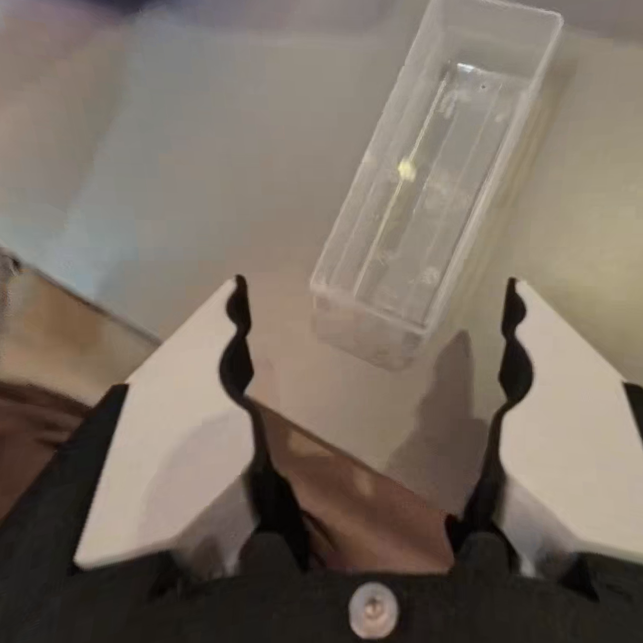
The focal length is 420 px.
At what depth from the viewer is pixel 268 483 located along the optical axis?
82mm

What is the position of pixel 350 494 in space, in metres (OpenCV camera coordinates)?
(0.019, 0.100, 0.244)

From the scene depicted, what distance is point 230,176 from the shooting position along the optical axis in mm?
250

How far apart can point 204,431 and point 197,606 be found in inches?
1.26

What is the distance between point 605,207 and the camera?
0.582ft

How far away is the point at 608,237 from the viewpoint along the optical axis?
17.6 centimetres

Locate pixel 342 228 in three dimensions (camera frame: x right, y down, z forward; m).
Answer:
(0.013, -0.049, 0.223)

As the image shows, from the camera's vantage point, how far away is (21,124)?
0.307m

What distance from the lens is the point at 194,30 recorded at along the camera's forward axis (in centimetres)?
26.7

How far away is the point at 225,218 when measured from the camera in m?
0.248

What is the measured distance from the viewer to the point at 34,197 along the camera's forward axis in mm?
298

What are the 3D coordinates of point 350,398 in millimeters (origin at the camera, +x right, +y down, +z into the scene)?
(17, 39, 213)

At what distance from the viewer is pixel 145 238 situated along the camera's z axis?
0.266 meters
